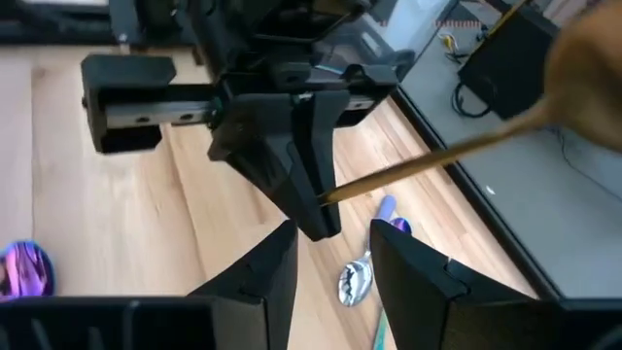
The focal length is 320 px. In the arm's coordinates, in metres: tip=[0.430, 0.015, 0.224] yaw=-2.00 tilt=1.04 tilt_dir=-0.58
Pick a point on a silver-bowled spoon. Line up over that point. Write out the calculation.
Silver-bowled spoon: pixel (357, 273)
Spot straight below the gripper: (258, 349)
Gap right in the picture ≈ 0.104 m
Gap up in the picture ≈ 0.081 m
Picture right, in the arm's axes = (cos(yaw), sin(yaw)) = (cos(-2.00), sin(-2.00)) = (-0.416, -0.909)
Picture up, in the arm's axes = (-sin(yaw), cos(yaw)) = (0.909, -0.416)
Move = gap right · picture right + gap up · picture up = 0.104 · (-0.416, -0.909) + 0.081 · (0.909, -0.416) = (0.030, -0.128) m
Target = tip + move = (0.430, 0.015) + (0.030, -0.128) = (0.460, -0.113) m
Length of the move = √(0.030² + (-0.128)²) = 0.131 m
Lined up before the move (within 0.02 m)? 0.131 ≥ 0.02, so no
